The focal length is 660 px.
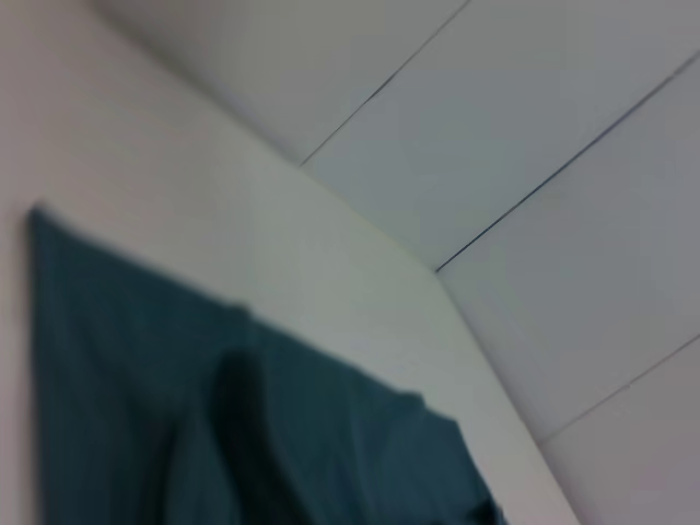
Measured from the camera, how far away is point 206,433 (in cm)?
33.9

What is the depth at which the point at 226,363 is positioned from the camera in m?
0.36

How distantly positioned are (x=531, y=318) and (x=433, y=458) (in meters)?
0.54

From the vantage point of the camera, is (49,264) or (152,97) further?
(152,97)

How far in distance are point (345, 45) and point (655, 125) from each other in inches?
21.97

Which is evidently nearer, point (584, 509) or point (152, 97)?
point (152, 97)

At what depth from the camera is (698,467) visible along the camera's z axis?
2.886ft

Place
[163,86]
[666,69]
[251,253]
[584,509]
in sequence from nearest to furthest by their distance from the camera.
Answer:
[251,253], [163,86], [584,509], [666,69]

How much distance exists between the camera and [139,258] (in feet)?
1.58

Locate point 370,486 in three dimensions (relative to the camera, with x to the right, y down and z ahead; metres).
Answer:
(0.021, 0.165, 0.503)

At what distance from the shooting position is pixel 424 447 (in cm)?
64.1

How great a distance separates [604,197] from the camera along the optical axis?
3.694 feet

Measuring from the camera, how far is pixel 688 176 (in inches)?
41.52

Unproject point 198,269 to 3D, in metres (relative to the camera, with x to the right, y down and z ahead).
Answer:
(-0.117, 0.002, 0.541)

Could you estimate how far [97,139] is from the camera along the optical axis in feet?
1.84

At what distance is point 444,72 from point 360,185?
0.714 ft

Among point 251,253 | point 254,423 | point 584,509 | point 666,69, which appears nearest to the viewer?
point 254,423

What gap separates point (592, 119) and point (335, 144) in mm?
456

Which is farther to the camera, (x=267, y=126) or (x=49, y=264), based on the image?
(x=267, y=126)

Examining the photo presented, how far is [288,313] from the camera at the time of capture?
62.0 centimetres

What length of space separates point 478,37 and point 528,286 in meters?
0.42

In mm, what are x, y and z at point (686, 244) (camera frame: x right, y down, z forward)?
(517, -35, 1014)

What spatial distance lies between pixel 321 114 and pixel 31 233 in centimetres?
63.3
